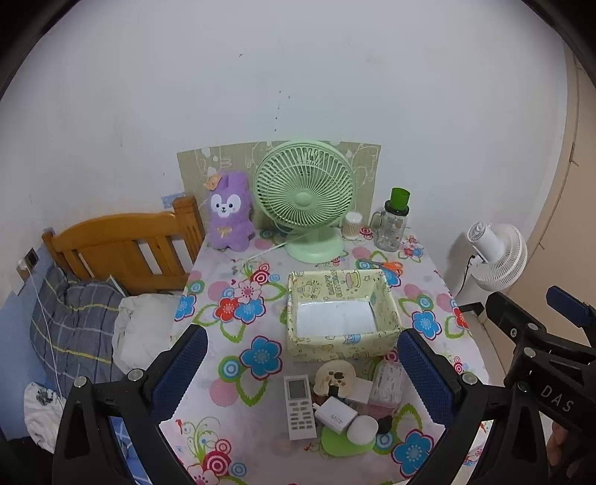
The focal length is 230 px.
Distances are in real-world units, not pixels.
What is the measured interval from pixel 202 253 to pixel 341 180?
18.09 inches

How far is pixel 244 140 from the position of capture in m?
0.553

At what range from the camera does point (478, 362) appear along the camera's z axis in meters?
0.371

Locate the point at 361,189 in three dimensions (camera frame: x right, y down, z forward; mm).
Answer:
(192, -225, 681)

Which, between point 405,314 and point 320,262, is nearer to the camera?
point 405,314

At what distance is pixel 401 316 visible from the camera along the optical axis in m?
0.488

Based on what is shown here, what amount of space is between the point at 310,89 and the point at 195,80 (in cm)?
30.9

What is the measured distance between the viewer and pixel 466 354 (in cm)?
39.2

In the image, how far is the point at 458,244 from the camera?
863mm

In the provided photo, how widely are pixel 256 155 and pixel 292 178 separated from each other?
0.792 feet

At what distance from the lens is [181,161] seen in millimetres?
567

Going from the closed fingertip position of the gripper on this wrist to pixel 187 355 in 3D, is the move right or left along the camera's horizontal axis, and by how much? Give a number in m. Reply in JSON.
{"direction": "left", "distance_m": 0.050}

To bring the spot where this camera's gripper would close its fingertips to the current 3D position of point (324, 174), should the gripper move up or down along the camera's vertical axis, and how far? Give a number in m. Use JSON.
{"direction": "up", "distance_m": 0.199}

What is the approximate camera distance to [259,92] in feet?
1.527

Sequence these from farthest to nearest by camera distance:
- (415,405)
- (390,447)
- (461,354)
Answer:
(461,354)
(415,405)
(390,447)

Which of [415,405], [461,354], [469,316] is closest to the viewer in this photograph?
[415,405]

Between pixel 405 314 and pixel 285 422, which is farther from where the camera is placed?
pixel 405 314

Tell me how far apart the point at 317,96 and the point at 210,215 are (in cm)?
44.5

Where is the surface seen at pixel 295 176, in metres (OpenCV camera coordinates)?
(-0.010, -0.161, 0.418)

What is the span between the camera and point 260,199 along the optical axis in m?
0.494

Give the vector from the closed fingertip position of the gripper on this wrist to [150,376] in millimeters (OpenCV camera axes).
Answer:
(-56, 8, -66)

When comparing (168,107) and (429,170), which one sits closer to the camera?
(168,107)

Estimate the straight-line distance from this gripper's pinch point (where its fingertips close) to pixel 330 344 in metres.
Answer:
0.250

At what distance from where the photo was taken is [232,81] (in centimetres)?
43.4

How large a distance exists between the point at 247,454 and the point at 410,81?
931 mm

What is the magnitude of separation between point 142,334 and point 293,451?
48.4cm

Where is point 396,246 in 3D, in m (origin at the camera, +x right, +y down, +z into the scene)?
(0.282, -0.044, 0.637)
